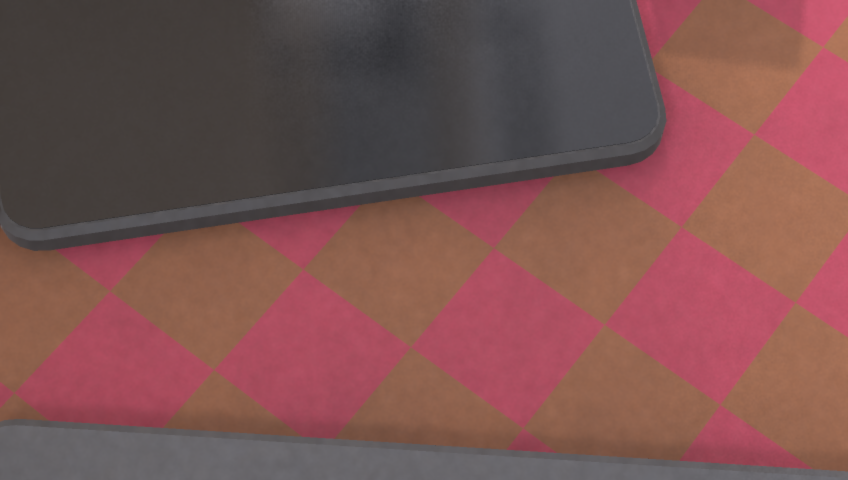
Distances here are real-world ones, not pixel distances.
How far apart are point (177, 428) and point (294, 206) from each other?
0.171ft

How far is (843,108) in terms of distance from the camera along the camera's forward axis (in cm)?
36.6

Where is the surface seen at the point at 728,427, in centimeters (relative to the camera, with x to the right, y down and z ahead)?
(6.1, 3.8, 33.3)

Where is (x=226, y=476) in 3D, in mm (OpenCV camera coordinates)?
(-37, 45, 315)

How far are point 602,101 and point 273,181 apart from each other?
0.072m

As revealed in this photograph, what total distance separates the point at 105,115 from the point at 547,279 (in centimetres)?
10.0

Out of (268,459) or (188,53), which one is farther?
(188,53)

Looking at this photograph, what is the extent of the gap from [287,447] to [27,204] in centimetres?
7.8

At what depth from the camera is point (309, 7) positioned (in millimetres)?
366

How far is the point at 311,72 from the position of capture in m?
0.359

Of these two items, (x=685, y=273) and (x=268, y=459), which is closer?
(x=268, y=459)

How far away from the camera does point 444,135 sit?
1.155ft

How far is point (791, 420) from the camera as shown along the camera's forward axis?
13.15 inches

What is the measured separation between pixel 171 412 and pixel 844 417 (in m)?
0.135

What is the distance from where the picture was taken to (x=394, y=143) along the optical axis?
0.351m

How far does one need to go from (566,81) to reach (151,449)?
0.118 m

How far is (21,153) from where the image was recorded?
1.146 ft

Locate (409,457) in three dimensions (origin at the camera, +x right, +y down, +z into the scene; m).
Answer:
(-0.003, 0.041, 0.317)

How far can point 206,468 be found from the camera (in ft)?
1.036

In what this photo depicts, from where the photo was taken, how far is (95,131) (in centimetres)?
35.2
